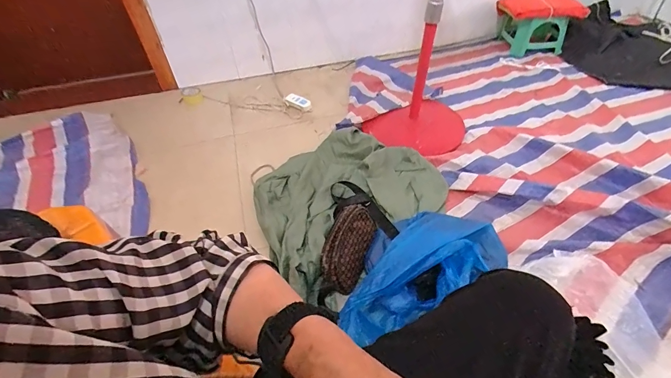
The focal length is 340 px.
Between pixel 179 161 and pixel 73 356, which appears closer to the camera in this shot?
pixel 73 356

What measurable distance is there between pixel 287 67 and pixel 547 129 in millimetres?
1484

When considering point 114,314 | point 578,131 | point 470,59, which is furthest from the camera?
point 470,59

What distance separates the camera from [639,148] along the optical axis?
128.9cm

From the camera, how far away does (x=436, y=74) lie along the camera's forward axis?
177.9 cm

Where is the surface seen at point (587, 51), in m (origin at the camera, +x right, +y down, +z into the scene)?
(1.329, -0.727, 1.811)

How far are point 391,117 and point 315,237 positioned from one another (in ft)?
2.283

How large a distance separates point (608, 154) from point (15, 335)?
161.7 centimetres

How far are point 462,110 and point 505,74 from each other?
0.431 metres

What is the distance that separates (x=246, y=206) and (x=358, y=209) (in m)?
0.771

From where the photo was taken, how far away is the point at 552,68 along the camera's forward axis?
1.742 m

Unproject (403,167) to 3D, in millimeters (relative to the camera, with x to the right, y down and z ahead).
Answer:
(245, -77, 1242)

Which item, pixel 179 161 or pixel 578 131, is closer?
pixel 578 131

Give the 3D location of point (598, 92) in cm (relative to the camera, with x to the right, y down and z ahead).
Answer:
(122.1, -44.9, 159.1)

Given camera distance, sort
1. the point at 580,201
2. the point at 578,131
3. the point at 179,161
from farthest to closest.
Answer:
1. the point at 179,161
2. the point at 578,131
3. the point at 580,201

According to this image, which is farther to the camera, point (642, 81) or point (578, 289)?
point (642, 81)

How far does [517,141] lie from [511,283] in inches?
40.53

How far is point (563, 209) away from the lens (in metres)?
1.056

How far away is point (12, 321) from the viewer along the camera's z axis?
0.171 metres

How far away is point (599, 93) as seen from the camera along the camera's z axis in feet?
5.212

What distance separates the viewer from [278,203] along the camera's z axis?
3.903 ft

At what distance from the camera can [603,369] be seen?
73.5 centimetres

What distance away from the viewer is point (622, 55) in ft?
5.840
